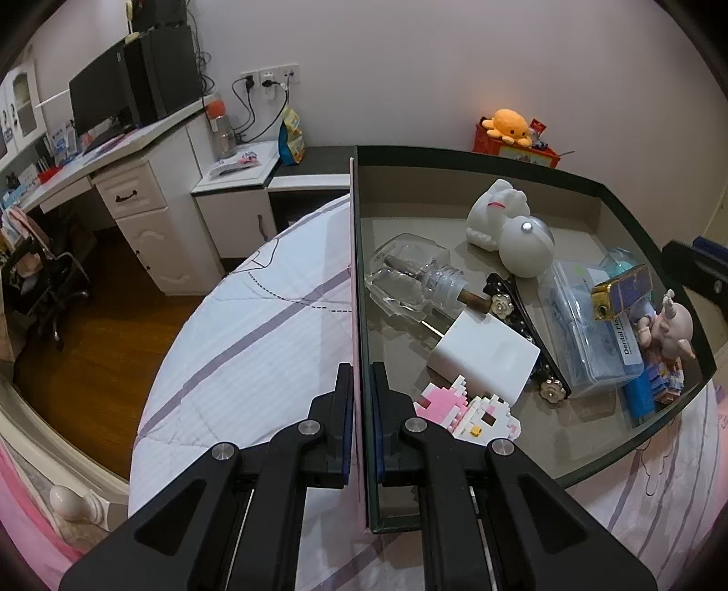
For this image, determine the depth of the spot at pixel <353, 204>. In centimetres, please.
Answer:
That's 16 cm.
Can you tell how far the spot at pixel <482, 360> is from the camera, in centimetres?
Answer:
Somewhere near 12 cm.
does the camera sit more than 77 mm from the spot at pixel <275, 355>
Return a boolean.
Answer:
True
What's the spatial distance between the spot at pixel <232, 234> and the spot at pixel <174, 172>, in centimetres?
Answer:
roughly 36 cm
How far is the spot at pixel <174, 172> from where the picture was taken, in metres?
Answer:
That's 0.72 m.
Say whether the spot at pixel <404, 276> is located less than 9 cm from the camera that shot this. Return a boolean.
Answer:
False
